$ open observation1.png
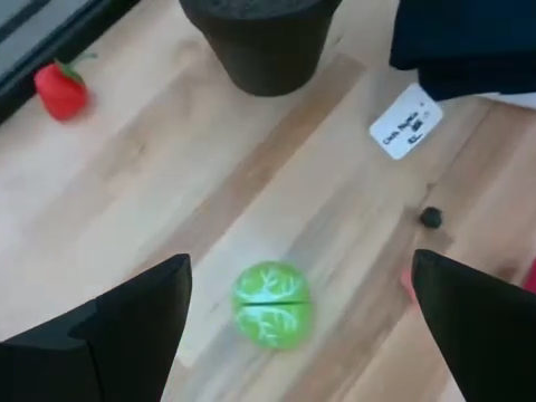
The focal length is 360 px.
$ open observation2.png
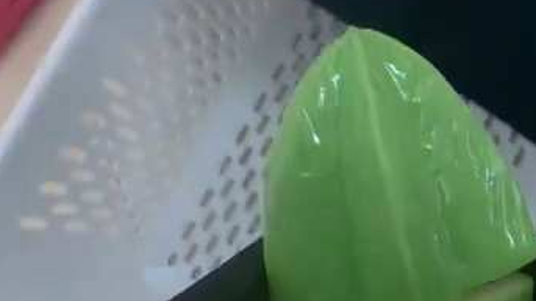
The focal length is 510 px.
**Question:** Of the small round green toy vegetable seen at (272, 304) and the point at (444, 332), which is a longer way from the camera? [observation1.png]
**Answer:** small round green toy vegetable seen at (272, 304)

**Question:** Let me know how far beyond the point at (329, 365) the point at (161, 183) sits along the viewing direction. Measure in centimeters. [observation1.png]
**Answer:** 5

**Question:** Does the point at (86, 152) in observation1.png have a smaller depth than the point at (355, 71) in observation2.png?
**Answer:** Nope

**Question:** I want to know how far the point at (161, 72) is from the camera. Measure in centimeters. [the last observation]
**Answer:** 17

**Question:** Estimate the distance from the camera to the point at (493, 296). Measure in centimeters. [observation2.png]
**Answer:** 8

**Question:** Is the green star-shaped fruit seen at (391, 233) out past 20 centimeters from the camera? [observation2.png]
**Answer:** Nope

